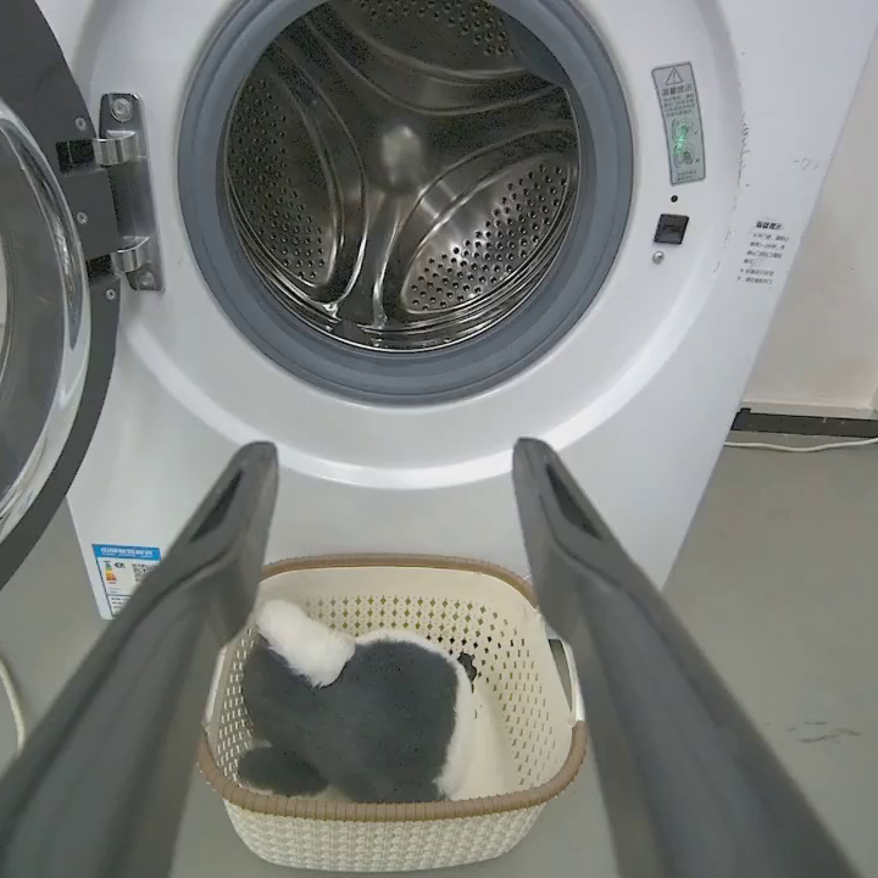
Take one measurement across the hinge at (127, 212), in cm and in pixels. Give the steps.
Actual span ≈ 13.9 cm
Opposite edges: (113, 92), (137, 290)
Span in pixels = sqrt((137 - 113)^2 + (290 - 92)^2) = 199 px
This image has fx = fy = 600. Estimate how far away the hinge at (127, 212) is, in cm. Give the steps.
Distance = focal length * actual span / span in pixels = 600 * 13.9 / 199 = 41.9 cm
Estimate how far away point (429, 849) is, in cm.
43.7
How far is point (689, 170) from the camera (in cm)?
42.8
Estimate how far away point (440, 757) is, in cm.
47.1
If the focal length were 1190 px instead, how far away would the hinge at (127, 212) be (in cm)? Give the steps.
Distance = focal length * actual span / span in pixels = 1190 * 13.9 / 199 = 83.1 cm
